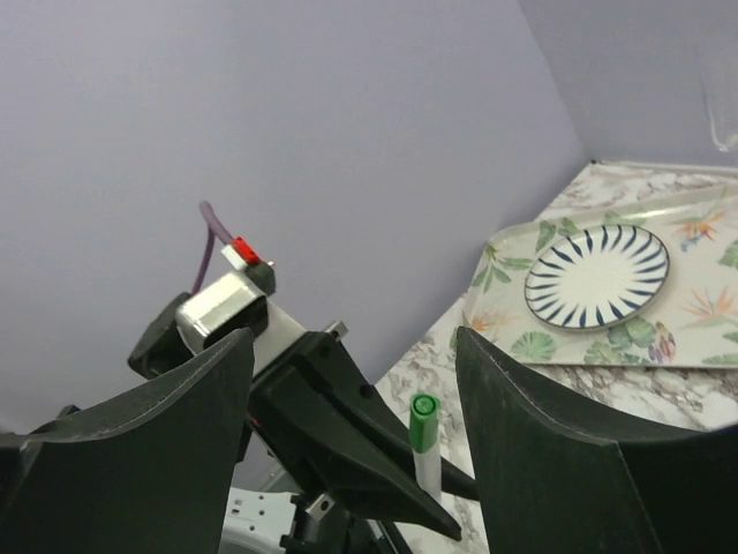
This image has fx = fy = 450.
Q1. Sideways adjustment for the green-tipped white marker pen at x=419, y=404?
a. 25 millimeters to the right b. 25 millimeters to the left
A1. a

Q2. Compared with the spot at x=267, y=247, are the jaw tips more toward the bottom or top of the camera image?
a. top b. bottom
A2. b

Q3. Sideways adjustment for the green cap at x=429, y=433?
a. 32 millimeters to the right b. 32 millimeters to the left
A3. a

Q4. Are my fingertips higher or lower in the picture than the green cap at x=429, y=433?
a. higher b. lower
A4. a

